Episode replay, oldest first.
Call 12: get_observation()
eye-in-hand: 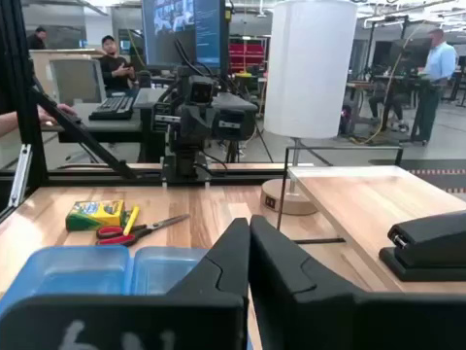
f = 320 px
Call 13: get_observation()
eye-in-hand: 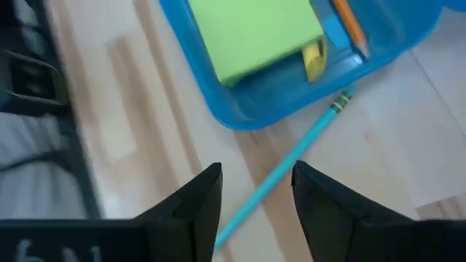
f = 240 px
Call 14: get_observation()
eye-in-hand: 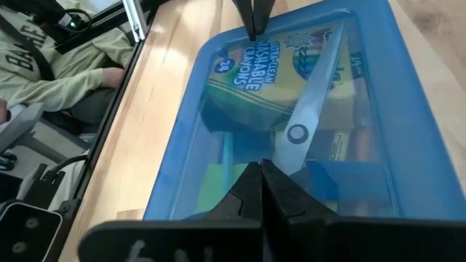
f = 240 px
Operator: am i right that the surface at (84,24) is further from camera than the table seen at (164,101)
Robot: Yes.
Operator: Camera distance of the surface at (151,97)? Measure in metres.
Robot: It's 0.18 metres away.
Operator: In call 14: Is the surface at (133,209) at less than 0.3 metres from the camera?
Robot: Yes.
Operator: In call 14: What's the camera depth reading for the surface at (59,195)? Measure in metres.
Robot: Looks like 0.17 metres.
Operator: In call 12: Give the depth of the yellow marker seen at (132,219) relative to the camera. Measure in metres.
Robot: Close to 0.60 metres.
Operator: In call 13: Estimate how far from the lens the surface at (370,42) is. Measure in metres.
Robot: 0.16 metres.
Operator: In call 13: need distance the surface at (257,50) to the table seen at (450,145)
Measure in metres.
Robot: Approximately 0.13 metres.
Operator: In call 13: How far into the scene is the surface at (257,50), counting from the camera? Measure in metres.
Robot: Maybe 0.16 metres.
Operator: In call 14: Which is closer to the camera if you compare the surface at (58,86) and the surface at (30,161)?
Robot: Pretty sure it's the surface at (30,161).
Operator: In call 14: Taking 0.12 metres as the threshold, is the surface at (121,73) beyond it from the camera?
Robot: Yes.
